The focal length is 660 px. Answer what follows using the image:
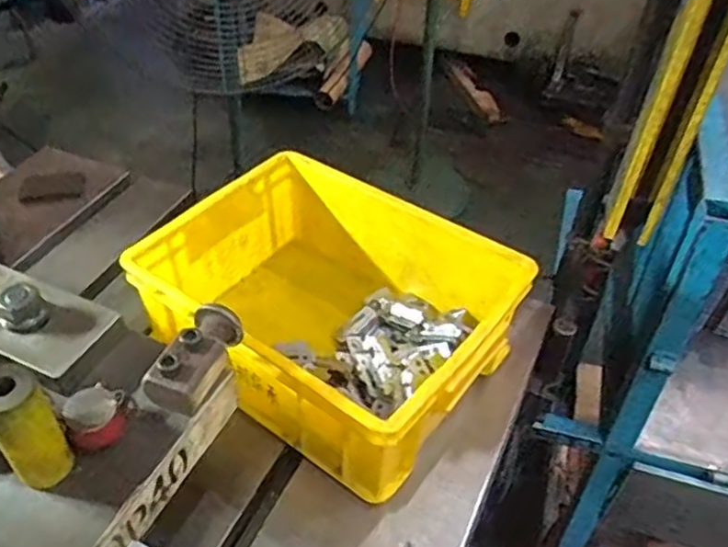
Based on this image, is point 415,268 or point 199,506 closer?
point 199,506

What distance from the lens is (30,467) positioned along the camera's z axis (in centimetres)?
44.5

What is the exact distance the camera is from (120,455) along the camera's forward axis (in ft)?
1.639

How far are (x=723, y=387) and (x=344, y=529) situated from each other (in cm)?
77.8

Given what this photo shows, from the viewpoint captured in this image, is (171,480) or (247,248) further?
(247,248)

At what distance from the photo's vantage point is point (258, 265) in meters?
0.846

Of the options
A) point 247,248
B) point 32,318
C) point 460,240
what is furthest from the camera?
point 247,248

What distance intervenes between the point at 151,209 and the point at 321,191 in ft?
0.958

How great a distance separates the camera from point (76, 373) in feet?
1.756

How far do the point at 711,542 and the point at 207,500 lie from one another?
33.01 inches

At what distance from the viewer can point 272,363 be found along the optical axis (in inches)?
22.14

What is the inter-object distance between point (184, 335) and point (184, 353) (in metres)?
0.015

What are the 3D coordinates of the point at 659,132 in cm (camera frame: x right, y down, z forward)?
(30.5, -14.5, 71.9)

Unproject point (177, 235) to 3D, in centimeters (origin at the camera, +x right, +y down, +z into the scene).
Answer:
(-20.0, -4.0, 70.2)

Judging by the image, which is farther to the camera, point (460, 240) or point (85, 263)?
point (85, 263)

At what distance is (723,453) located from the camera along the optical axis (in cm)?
99.9

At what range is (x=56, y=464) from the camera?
0.458 m

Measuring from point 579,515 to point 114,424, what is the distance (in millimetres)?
915

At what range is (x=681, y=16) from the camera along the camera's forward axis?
2.174 ft

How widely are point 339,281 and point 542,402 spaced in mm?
294

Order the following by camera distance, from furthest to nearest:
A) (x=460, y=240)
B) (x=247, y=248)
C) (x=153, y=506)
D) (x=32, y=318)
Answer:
1. (x=247, y=248)
2. (x=460, y=240)
3. (x=32, y=318)
4. (x=153, y=506)

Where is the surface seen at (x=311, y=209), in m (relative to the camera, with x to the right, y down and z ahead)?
(-0.068, -0.081, 0.847)

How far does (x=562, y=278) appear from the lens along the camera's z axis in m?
0.919
